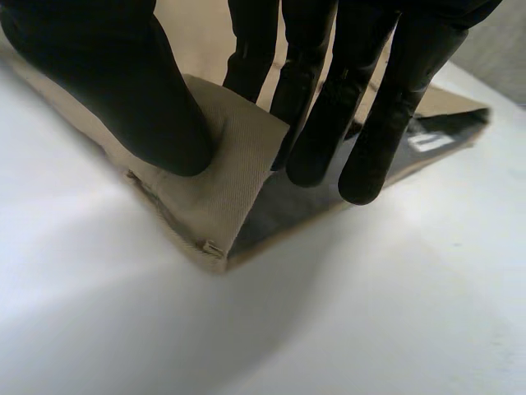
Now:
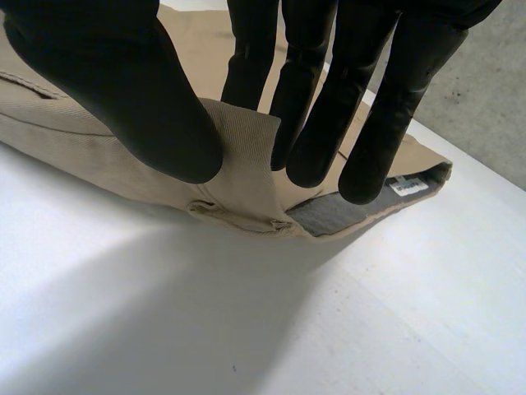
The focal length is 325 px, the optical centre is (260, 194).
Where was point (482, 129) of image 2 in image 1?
out of view
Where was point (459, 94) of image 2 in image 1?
out of view
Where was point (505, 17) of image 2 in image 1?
out of view
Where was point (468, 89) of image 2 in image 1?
out of view
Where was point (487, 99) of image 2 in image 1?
out of view
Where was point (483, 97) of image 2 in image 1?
out of view
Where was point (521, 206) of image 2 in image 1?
out of view
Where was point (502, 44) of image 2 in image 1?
out of view
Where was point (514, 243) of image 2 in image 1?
out of view
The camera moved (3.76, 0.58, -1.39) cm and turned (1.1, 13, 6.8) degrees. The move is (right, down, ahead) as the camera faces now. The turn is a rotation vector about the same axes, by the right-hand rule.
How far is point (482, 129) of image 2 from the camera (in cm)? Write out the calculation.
In image 1: out of view, so can't triangulate
Depth by eye ≈ 59.2 cm
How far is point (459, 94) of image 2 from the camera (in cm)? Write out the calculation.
In image 1: out of view, so can't triangulate
Depth by eye ≈ 59.6 cm
